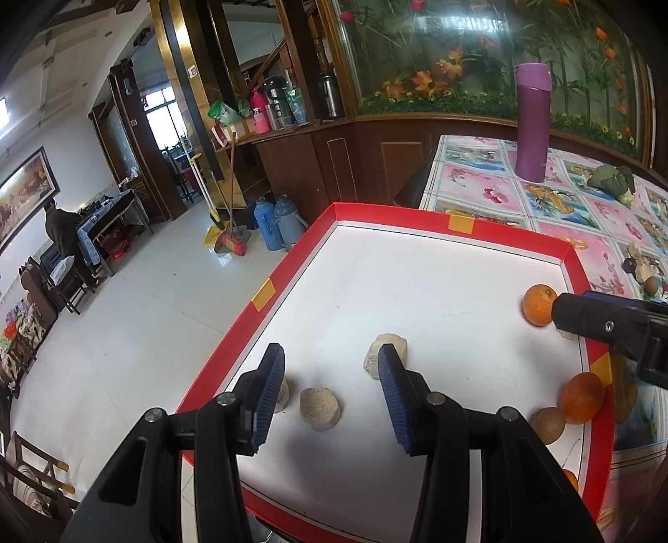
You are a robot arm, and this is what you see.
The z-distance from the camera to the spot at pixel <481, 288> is 0.2 m.
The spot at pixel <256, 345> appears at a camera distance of 0.2 m.
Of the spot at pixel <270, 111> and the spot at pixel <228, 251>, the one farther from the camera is the spot at pixel <228, 251>.
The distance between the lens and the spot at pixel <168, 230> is 2.7 m.
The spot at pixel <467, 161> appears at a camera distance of 0.4 m.
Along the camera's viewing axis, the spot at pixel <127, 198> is 2.4 m out.
